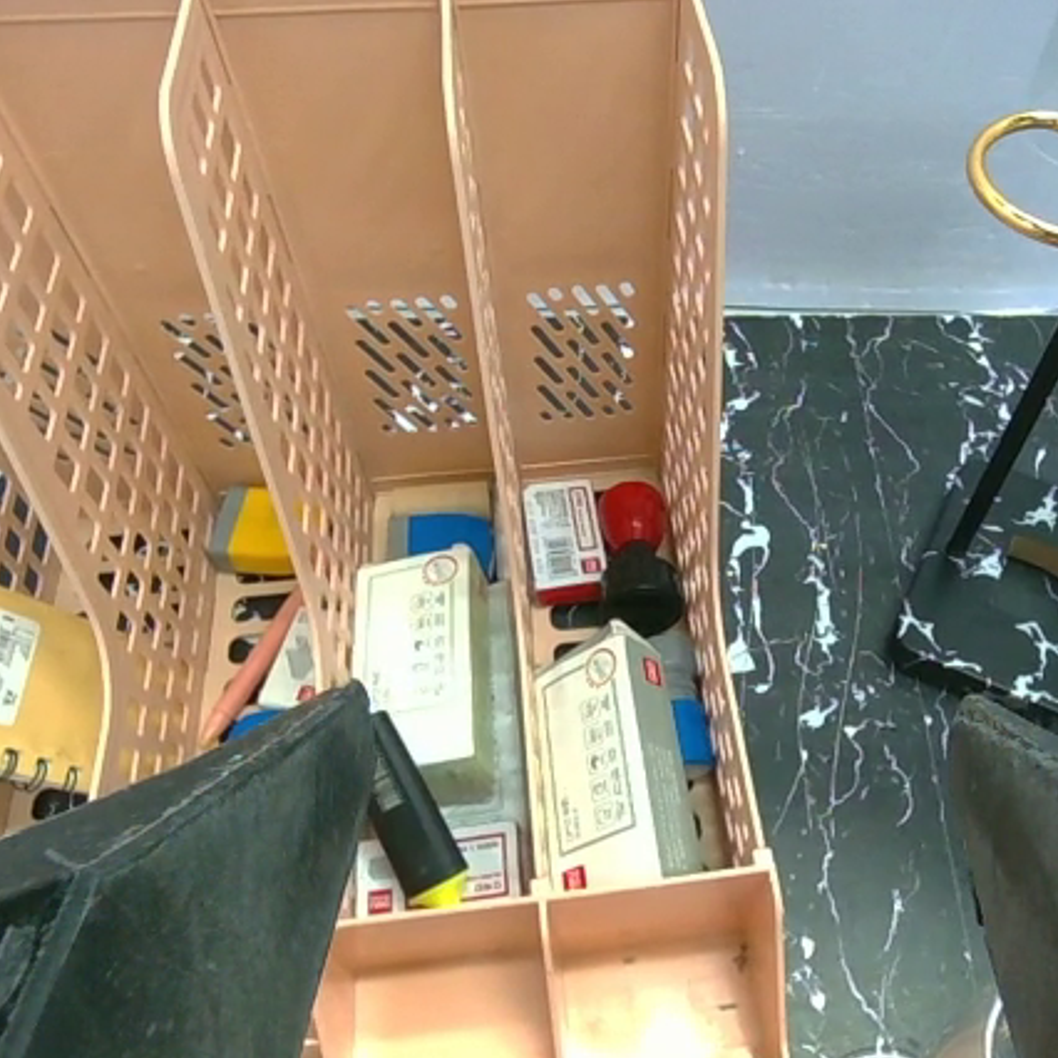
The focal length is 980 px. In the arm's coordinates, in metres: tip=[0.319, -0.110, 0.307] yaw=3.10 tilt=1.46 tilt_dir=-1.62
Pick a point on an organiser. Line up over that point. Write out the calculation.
Organiser: pixel (368, 257)
Spot straight below the gripper: (627, 1047)
Gap right in the picture ≈ -0.119 m
Gap up in the picture ≈ 0.275 m
Picture right, in the arm's axes = (cos(yaw), sin(yaw)) = (cos(3.10), sin(3.10)) = (-0.999, 0.042)
Picture up, in the arm's axes = (-sin(yaw), cos(yaw)) = (-0.042, -0.999)
Move = gap right * picture right + gap up * picture up = -0.119 * (-0.999, 0.042) + 0.275 * (-0.042, -0.999) = (0.107, -0.280) m
Target = tip + move = (0.319, -0.110) + (0.107, -0.280) = (0.426, -0.390) m
Length of the move = sqrt(0.107^2 + (-0.280)^2) = 0.300 m
Lined up before the move (within 0.02 m)? 0.300 >= 0.02, so no
